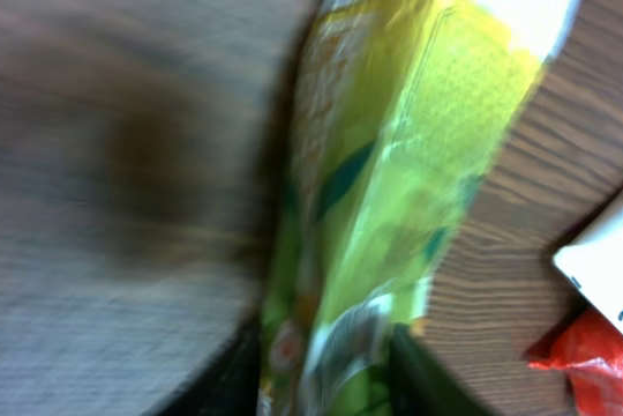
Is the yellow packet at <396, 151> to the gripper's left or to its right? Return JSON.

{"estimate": "right"}

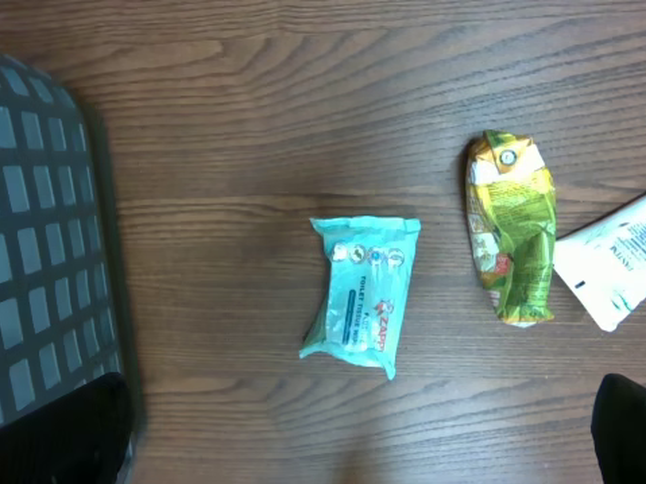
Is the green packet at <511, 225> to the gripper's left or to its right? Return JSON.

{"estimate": "right"}

